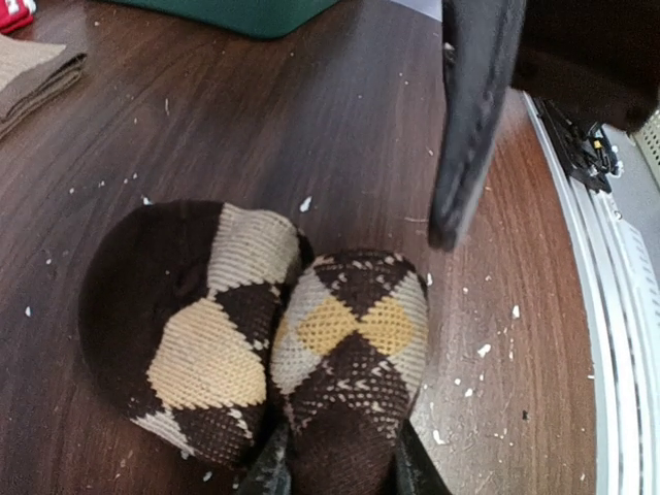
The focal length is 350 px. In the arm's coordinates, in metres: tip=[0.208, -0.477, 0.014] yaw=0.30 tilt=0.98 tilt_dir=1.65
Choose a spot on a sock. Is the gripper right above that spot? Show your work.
Sock: at (349, 348)
Spot straight below the gripper: (342, 435)
Gap right in the picture ≈ -0.006 m, after correcting for the viewing angle (in raw pixels, the point is right of the landing spot)
Gap up in the picture ≈ 0.020 m
Picture right, in the arm's axes = (cos(yaw), sin(yaw)) = (cos(0.30), sin(0.30)) = (0.955, 0.296)
Picture up, in the arm's axes = (-sin(yaw), cos(yaw)) = (-0.296, 0.955)
Move = gap right × picture right + gap up × picture up = -0.006 × (0.955, 0.296) + 0.020 × (-0.296, 0.955) = (-0.012, 0.017) m
Target = tip + move = (0.208, -0.477) + (-0.012, 0.017) = (0.196, -0.460) m
Distance to move = √((-0.012)² + 0.017²) = 0.021 m
Lined up (within 0.02 m)? 0.021 ≥ 0.02, so no
